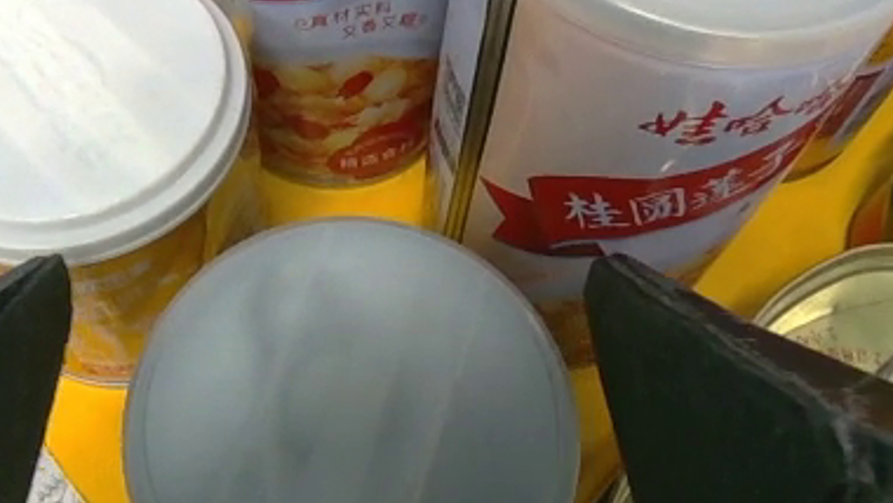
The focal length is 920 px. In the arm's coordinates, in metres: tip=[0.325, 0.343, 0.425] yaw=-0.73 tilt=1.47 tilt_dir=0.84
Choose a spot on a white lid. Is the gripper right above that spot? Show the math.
White lid: at (69, 109)
Spot straight below the gripper: (330, 271)
Gap right in the image ~ -0.046 m
Gap up in the image ~ 0.029 m
Image right, in the arm's axes = (cos(yaw), sin(yaw)) = (cos(-0.73), sin(-0.73)) = (0.745, -0.667)
Image up, in the arm's axes = (-sin(yaw), cos(yaw)) = (0.667, 0.745)
Move = gap right * image right + gap up * image up = -0.046 * (0.745, -0.667) + 0.029 * (0.667, 0.745) = (-0.015, 0.052) m
Target = tip + move = (0.325, 0.343) + (-0.015, 0.052) = (0.310, 0.395) m
Distance to move = sqrt((-0.015)**2 + 0.052**2) = 0.054 m
Lined up (within 0.02 m)? 0.054 >= 0.02, so no
